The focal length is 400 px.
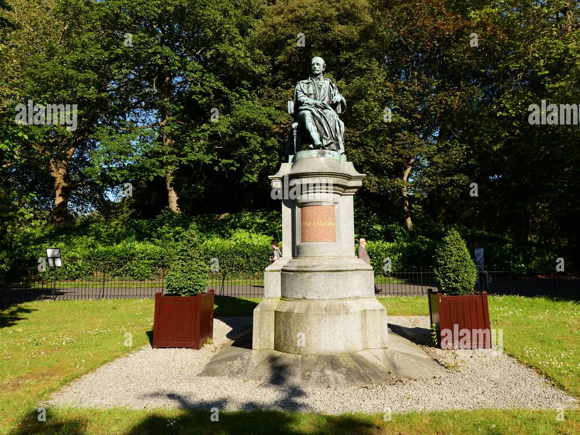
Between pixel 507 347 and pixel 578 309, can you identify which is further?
pixel 578 309

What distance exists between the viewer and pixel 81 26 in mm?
26942

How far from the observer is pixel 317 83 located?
338 inches

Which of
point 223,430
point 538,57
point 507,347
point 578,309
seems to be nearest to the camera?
point 223,430

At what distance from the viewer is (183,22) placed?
2507cm

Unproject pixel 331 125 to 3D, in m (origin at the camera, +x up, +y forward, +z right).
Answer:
(1.89, 8.28, 0.86)

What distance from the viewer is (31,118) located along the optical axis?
918 inches

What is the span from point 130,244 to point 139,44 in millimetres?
11941

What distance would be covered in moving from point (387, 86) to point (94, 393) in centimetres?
2332

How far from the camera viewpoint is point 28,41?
2538cm

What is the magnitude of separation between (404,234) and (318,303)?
1886cm

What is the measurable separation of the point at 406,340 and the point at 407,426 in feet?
14.0

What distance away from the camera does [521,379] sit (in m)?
6.16

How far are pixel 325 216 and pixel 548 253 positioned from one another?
62.2 feet

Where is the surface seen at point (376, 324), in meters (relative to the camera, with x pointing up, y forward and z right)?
(-1.95, 7.27, 1.58)

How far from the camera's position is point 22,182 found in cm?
2910

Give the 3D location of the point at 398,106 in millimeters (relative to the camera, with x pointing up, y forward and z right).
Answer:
(7052, 25343, 6893)

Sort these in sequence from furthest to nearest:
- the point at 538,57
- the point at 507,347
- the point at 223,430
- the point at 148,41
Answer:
1. the point at 148,41
2. the point at 538,57
3. the point at 507,347
4. the point at 223,430

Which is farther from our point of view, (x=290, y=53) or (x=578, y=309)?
(x=290, y=53)

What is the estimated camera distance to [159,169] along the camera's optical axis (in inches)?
949

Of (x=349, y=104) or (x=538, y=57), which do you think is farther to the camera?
(x=349, y=104)

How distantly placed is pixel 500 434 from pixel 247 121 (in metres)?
22.8

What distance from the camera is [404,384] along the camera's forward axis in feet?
20.1
